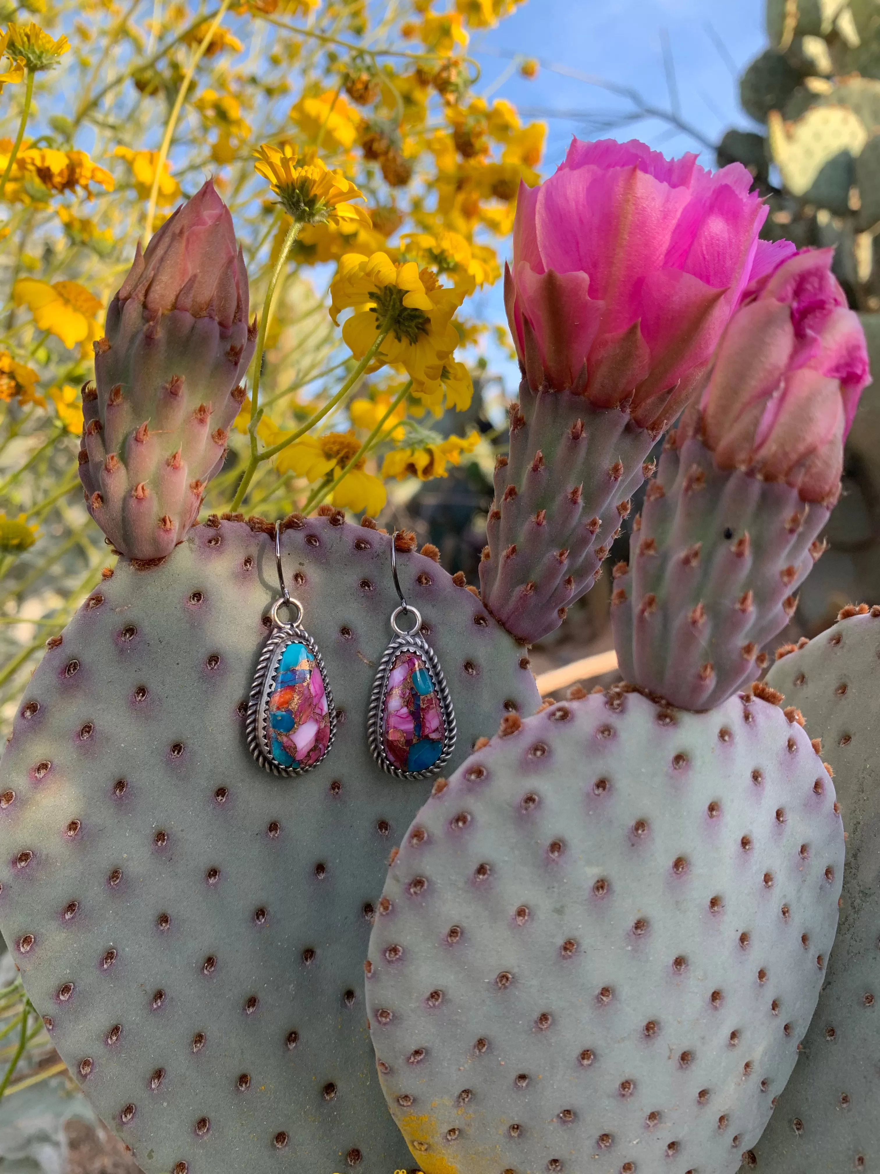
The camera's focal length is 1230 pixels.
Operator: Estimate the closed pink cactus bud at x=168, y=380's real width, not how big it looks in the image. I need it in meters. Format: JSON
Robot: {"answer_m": 0.023}
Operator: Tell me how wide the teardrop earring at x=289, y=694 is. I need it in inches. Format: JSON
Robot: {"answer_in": 0.5}
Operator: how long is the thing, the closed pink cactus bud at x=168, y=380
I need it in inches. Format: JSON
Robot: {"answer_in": 2.4}
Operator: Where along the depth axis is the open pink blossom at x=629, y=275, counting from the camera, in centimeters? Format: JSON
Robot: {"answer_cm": 19.7}
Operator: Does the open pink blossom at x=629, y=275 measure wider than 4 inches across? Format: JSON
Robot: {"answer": false}
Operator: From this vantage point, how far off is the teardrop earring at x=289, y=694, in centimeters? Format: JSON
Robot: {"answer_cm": 20.5}
